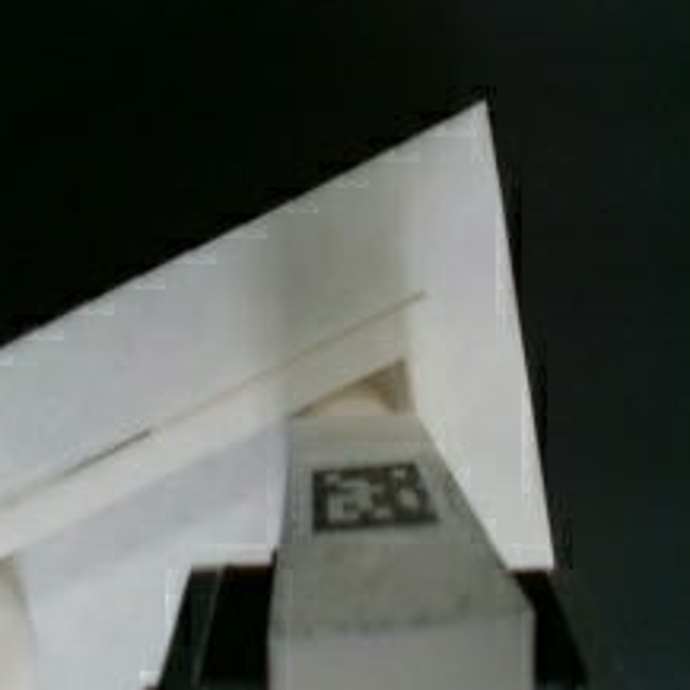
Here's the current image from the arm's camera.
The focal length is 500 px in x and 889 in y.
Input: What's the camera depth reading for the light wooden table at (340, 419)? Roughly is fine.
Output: No light wooden table visible
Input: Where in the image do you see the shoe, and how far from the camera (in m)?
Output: Not in frame
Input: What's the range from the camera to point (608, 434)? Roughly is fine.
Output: 0.15 metres
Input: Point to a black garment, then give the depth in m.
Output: Not in frame
